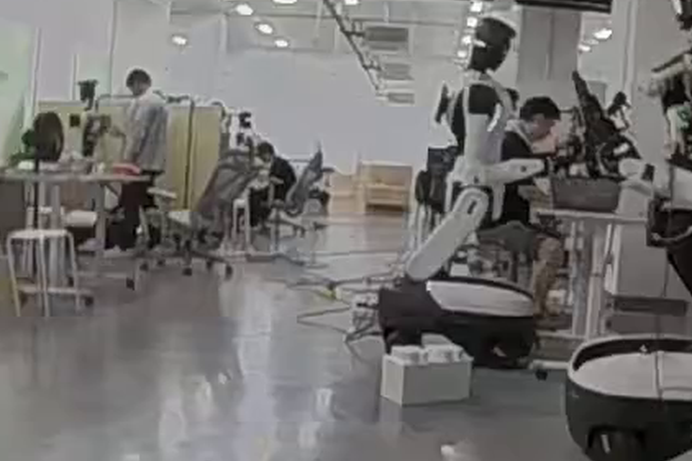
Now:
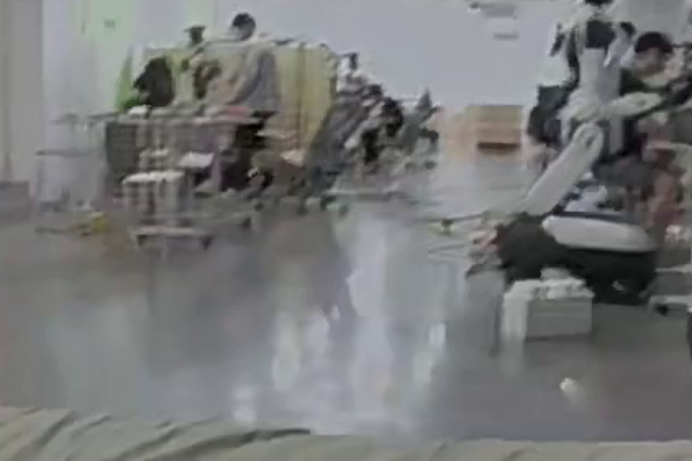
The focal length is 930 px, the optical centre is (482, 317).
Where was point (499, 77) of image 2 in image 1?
[391, 139]
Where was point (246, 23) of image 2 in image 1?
[140, 80]
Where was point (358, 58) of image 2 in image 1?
[249, 117]
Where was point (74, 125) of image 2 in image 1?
out of view
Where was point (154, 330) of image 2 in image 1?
[36, 390]
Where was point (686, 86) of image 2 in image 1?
[570, 152]
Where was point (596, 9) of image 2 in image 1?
[481, 74]
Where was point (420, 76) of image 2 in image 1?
[311, 137]
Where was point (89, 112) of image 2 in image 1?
out of view
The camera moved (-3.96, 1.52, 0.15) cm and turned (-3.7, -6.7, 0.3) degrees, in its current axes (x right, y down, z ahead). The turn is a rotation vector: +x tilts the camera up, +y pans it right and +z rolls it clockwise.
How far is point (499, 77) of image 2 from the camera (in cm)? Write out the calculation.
In image 1: (391, 139)
Lens distortion: small
Without the rotation = (391, 139) rotated by (3.7, 6.7, -0.3) degrees = (498, 77)
Parallax in x = 498 - 499 = -1 px, too small to triangulate
Depth ≈ 691.6 cm
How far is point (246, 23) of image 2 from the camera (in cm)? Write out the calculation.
In image 1: (140, 80)
Lens distortion: too large to triangulate
Depth ≈ 686.1 cm
